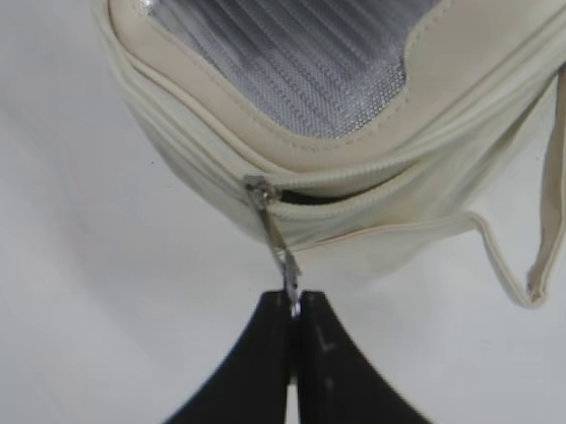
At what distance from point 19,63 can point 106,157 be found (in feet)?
0.38

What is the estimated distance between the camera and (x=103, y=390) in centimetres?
31.2

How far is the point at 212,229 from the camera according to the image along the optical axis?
0.32 meters

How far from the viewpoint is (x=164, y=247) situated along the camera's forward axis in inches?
12.84

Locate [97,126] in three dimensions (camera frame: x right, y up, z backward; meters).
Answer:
(-0.133, 0.061, -0.358)

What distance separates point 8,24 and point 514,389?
0.44 meters

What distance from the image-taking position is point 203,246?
0.32 metres

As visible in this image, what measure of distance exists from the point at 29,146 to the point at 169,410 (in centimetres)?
21.1

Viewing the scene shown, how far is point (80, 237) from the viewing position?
0.34 meters

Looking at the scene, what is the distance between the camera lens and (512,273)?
0.28 m

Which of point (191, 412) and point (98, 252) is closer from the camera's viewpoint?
point (191, 412)

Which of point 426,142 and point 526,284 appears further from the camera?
point 526,284

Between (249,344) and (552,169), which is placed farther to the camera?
(552,169)

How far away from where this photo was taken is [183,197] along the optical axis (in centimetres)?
33.2

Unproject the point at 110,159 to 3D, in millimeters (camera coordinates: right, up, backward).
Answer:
(-121, 37, -349)

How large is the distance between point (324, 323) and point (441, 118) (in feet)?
0.28

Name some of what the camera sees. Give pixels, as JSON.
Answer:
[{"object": "silver zipper", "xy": [270, 223]}]

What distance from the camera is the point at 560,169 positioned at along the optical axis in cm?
29.1
